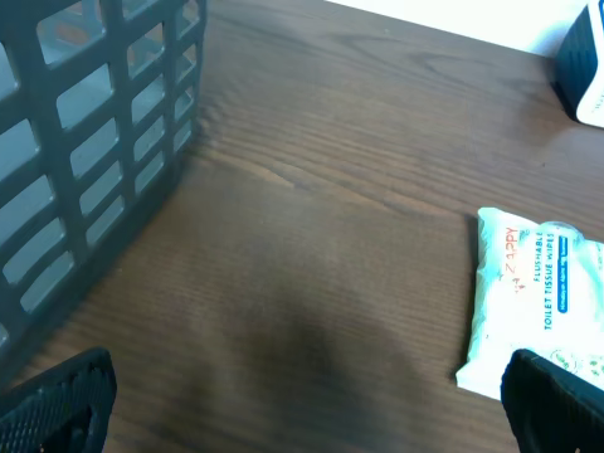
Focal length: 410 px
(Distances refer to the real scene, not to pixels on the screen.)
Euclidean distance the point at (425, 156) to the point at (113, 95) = 25.8 cm
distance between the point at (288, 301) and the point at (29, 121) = 15.6 cm
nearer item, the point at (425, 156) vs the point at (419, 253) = the point at (419, 253)
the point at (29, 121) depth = 11.9 cm
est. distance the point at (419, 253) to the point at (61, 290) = 20.8 cm
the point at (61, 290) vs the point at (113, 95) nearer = the point at (113, 95)
